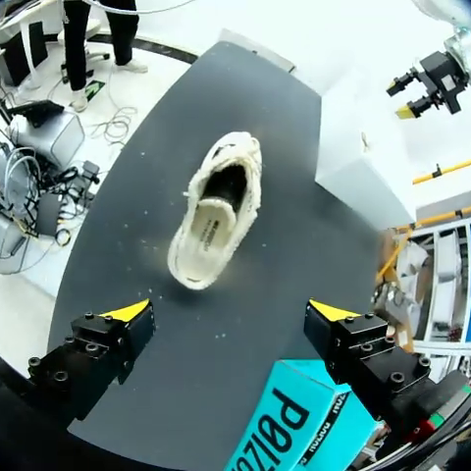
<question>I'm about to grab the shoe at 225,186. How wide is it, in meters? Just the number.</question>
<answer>0.084</answer>
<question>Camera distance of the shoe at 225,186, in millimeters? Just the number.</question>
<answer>274</answer>
